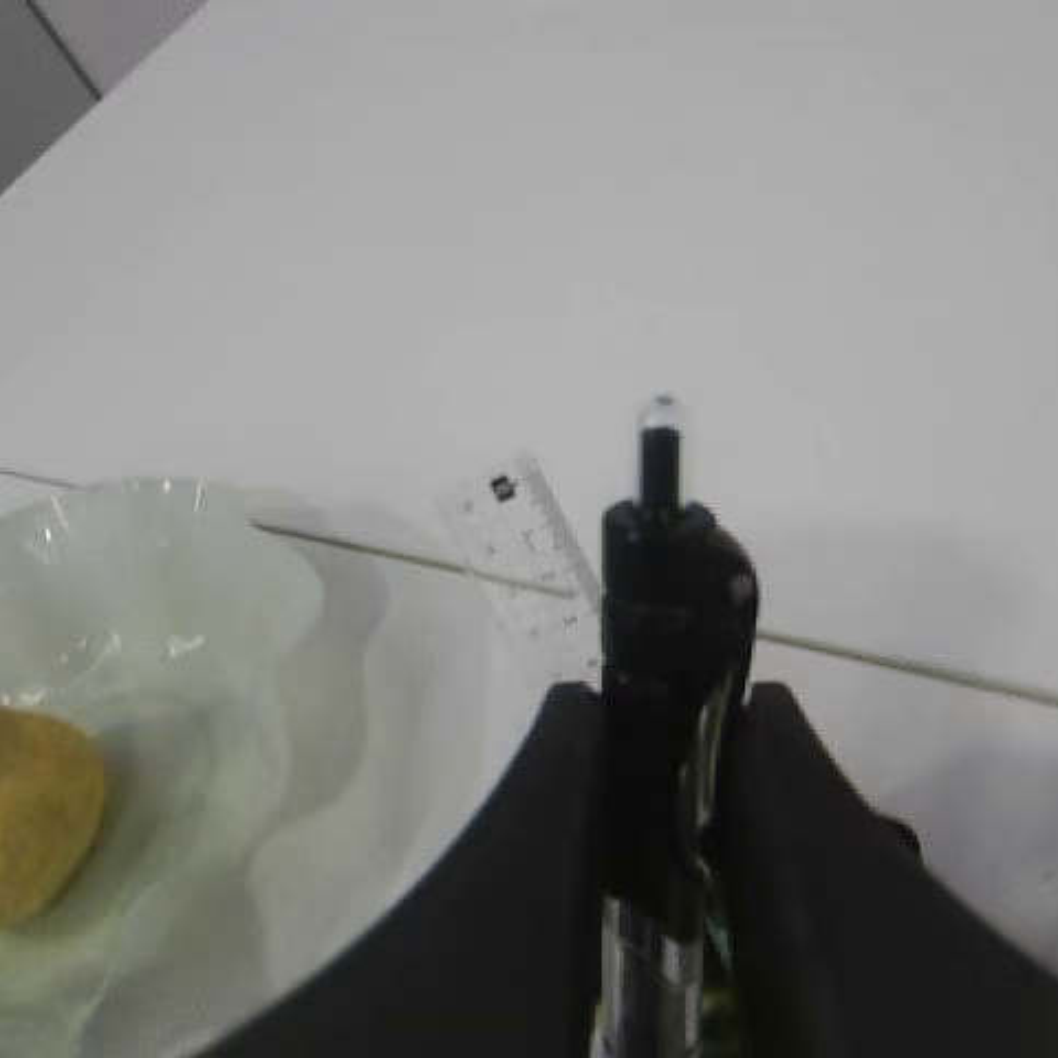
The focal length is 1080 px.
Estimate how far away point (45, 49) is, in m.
1.281
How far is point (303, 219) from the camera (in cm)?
64.1
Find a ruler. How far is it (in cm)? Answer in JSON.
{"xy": [503, 519], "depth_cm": 44.9}
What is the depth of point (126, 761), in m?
0.416
